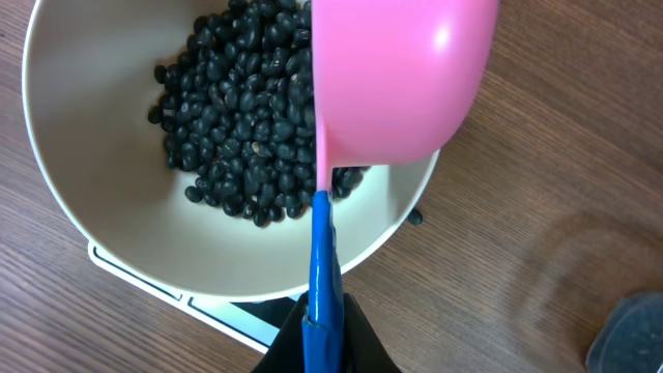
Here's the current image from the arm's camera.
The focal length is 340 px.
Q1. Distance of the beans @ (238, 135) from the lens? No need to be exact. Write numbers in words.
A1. eighteen centimetres

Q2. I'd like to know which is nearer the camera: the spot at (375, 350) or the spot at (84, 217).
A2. the spot at (375, 350)

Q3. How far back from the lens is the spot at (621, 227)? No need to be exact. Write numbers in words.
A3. twenty-three centimetres

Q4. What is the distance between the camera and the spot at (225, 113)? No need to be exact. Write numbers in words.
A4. eighteen centimetres

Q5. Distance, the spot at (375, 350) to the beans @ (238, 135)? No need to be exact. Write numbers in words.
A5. fourteen centimetres

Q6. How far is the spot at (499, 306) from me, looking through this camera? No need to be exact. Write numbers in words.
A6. twenty-four centimetres

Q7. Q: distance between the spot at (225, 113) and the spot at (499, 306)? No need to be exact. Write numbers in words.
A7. twenty-two centimetres

